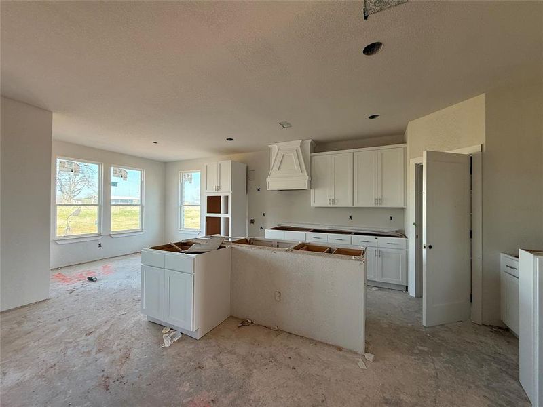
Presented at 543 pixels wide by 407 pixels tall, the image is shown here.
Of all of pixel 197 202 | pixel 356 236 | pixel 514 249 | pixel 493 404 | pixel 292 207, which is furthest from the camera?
pixel 197 202

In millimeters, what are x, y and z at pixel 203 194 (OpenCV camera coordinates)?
(-1972, -265, 6016)

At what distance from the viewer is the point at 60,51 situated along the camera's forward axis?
1.79 metres

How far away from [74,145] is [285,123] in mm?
4726

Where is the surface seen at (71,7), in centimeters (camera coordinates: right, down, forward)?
(-132, -130, 137)

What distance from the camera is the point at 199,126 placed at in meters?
3.53

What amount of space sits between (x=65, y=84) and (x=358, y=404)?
405 centimetres

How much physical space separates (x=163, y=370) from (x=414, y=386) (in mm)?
2020

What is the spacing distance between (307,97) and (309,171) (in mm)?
1891

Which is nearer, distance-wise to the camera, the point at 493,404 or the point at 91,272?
the point at 493,404

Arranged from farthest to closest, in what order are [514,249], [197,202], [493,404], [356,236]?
[197,202] > [356,236] > [514,249] > [493,404]

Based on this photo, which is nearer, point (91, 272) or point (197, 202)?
point (91, 272)

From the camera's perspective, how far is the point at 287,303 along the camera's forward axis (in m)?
2.30

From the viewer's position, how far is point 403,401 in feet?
4.89

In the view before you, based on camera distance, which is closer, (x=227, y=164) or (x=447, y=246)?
(x=447, y=246)

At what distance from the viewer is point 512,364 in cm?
182

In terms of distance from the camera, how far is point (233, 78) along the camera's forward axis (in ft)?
7.11

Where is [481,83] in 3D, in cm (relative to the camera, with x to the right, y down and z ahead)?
(226, -129, 224)

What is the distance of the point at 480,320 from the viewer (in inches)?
96.2

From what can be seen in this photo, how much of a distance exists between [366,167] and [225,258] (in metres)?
2.99

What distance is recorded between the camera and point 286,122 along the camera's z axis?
336cm

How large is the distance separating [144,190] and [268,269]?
528 centimetres

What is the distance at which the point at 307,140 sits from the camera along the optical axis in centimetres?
426
